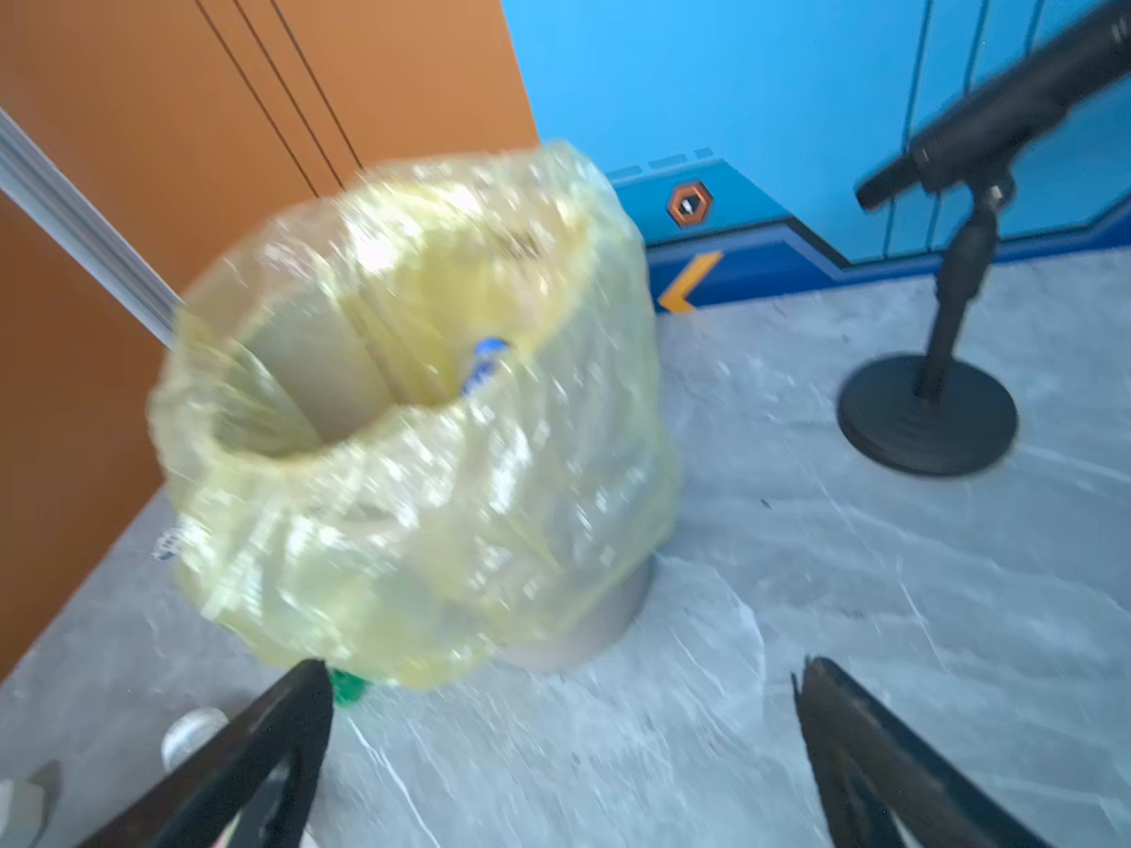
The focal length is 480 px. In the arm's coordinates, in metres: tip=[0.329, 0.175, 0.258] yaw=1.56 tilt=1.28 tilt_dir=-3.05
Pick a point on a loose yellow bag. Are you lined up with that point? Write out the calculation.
Loose yellow bag: at (415, 514)
Spot straight below the gripper: (695, 841)
Error right in the image ≈ -0.051 m
Error up in the image ≈ 0.054 m
Image right, in the arm's axes = (cos(yaw), sin(yaw)) = (cos(1.56), sin(1.56)) = (0.011, 1.000)
Image up, in the arm's axes = (-sin(yaw), cos(yaw)) = (-1.000, 0.011)
Move = error right × image right + error up × image up = -0.051 × (0.011, 1.000) + 0.054 × (-1.000, 0.011) = (-0.055, -0.050) m
Goal = tip + move = (0.329, 0.175) + (-0.055, -0.050) = (0.274, 0.125) m
Distance to move = √((-0.055)² + (-0.050)²) = 0.074 m
Lined up (within 0.02 m)? 0.074 ≥ 0.02, so no
